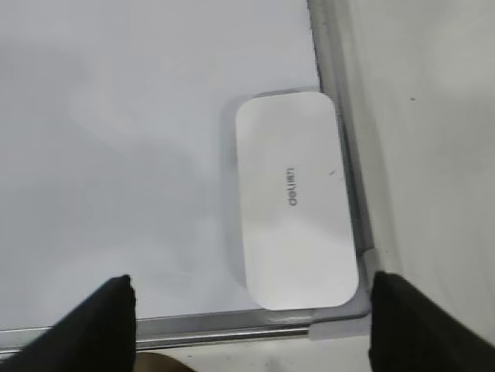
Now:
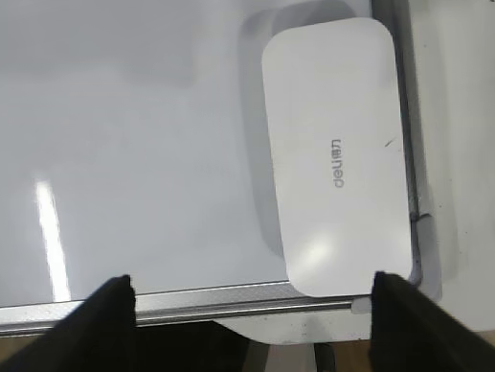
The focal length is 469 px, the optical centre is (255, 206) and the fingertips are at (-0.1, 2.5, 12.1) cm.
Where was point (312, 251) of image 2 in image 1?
[272, 269]
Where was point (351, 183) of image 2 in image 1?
[303, 204]
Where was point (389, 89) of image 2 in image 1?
[330, 131]
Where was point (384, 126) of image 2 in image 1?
[327, 159]
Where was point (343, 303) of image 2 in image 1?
[300, 329]
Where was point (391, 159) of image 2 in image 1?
[334, 186]
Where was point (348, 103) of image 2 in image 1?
[300, 140]
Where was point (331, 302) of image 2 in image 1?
[290, 328]
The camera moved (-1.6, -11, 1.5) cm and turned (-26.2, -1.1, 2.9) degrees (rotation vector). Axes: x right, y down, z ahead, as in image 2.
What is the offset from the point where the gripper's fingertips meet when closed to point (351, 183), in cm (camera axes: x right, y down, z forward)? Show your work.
In image 1: (303, 204)
Lens distortion: small
With the camera's turn undone = (303, 204) rotated by (26.2, 1.1, -2.9) degrees = (312, -31)
Disparity in y = -31 - 183 = -214 px
Pixels from centre = -31 - 206 = -237 px
Depth = (focal length · move down - pixels from centre · move ahead) / disparity = (469 · (-11) - (-237) · 1.5) / (-214) = (-5159 - (-355.5)) / (-214) = -4803.5 / (-214) = 22.4 cm
Right of the camera = (x - centre x) · depth / focal length = (351 - 255) · 22.4 / 469 = 4.6 cm
Down from the camera = (y - centre y) · depth / focal length = (183 - 206) · 22.4 / 469 = -1.1 cm
From the fingertips = (right, down, depth) - fingertips = (4.6, -1.1, 22.4) - (-0.1, 2.5, 12.1) = (4.7, -3.6, 10.3) cm
Between the fingers? no
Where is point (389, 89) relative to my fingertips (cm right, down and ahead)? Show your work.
In image 1: (330, 131)
Lens distortion: small
With the camera's turn undone = (330, 131) rotated by (26.2, 1.1, -2.9) degrees = (345, -132)
Disparity in y = -132 - 89 = -221 px
Pixels from centre = -132 - 206 = -338 px
Depth = (focal length · move down - pixels from centre · move ahead) / disparity = (469 · (-11) - (-338) · 1.5) / (-221) = (-5159 - (-507)) / (-221) = -4652 / (-221) = 21.0 cm
Right of the camera = (x - centre x) · depth / focal length = (389 - 255) · 21.0 / 469 = 6.0 cm
Down from the camera = (y - centre y) · depth / focal length = (89 - 206) · 21.0 / 469 = -5.2 cm
From the fingertips = (right, down, depth) - fingertips = (6.0, -5.2, 21.0) - (-0.1, 2.5, 12.1) = (6.1, -7.7, 8.9) cm
Between the fingers? no
